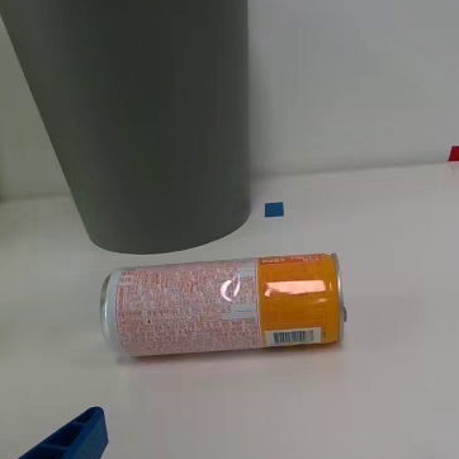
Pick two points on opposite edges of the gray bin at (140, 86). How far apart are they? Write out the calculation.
Physical size ≈ 17.1 cm
Edges: (31, 92), (249, 91)
Apparent size = √((249 - 31)² + (92 - 91)²) = 218 px
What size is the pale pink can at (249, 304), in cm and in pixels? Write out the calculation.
Physical size ≈ 13.1 cm
Edges: (101, 315), (342, 298)
Apparent size = √((342 - 101)² + (315 - 298)²) = 242 px
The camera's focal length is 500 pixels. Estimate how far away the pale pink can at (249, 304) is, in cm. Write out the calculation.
Depth = focal length · physical size / apparent size = 500 · 13.1 / 242 = 27.1 cm
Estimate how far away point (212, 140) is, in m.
0.397
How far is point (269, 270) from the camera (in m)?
0.277
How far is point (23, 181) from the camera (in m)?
0.563
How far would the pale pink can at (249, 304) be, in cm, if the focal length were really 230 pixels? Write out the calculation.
Depth = focal length · physical size / apparent size = 230 · 13.1 / 242 = 12.5 cm
